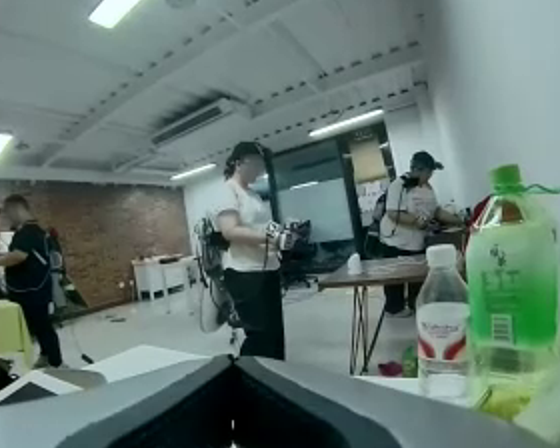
point x=169, y=169 depth from viewpoint:
5.13 meters
point x=101, y=257 range from camera:
4.63 meters
measured depth of point x=51, y=173:
4.07 meters
depth offset point x=47, y=107 relative to point x=501, y=141:
1.34 meters
